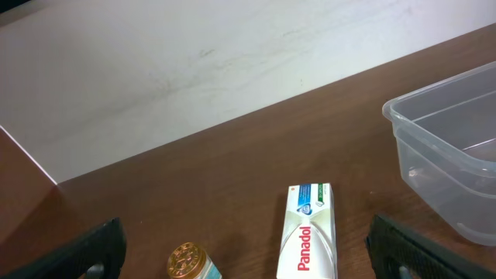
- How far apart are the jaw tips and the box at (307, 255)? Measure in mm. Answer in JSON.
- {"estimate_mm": 166}
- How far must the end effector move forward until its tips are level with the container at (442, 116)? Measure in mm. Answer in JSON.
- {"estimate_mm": 193}
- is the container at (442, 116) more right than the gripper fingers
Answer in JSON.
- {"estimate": true}
